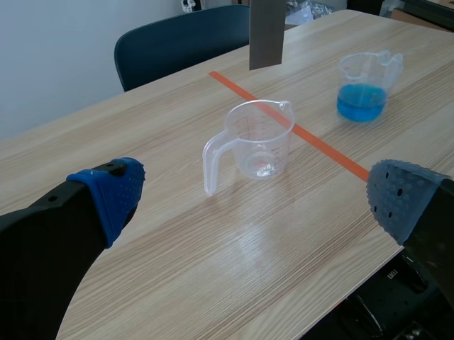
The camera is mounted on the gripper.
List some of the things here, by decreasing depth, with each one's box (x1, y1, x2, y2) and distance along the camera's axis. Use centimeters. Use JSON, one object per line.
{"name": "dark blue chair", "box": [114, 5, 250, 91], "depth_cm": 73.1}
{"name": "orange tape strip", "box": [209, 71, 369, 181], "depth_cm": 43.9}
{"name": "measuring cup with blue liquid", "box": [337, 50, 403, 122], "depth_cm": 43.9}
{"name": "clear plastic measuring cup", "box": [203, 100, 295, 196], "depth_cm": 42.9}

